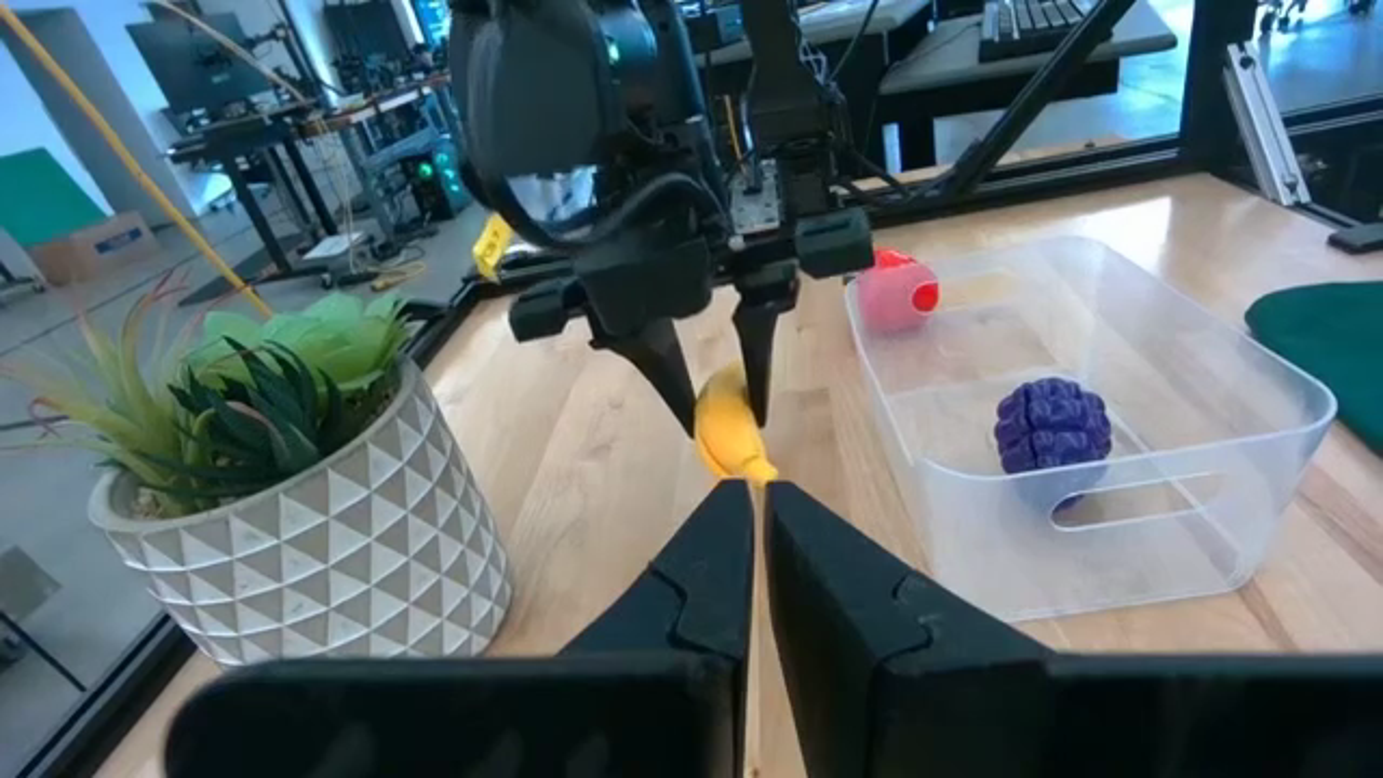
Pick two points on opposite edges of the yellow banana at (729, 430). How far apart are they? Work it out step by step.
Physical span: about 3.2 cm
Edges: (696, 442), (755, 422)
Apparent span = sqrt((755 - 696)^2 + (442 - 422)^2) = 62 px
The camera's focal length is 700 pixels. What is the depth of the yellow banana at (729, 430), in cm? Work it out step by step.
Depth = focal length * physical span / apparent span = 700 * 3.2 / 62 = 36.1 cm
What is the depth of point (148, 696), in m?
0.341
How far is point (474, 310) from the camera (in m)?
0.730
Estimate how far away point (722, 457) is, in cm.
34.6
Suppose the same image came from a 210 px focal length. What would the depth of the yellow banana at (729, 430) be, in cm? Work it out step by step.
Depth = focal length * physical span / apparent span = 210 * 3.2 / 62 = 10.8 cm
